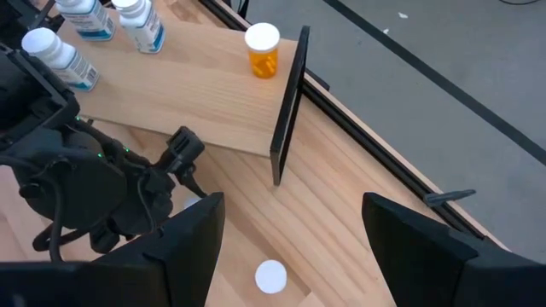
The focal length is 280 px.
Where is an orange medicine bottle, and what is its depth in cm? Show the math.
Location: (262, 35)
Endpoints: (262, 23), (262, 78)
Span in pixels = 78 - 23 = 55 px
Physical span ~ 7.4 cm
Distance from the camera = focal length * physical span / span in pixels = 280 * 7.4 / 55 = 37.7 cm
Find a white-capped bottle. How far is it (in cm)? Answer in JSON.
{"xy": [43, 43], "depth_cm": 34.6}
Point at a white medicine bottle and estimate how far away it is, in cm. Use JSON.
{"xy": [84, 12], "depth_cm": 39.5}
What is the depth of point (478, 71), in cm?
158.3
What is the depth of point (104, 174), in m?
0.223
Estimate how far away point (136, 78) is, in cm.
41.6
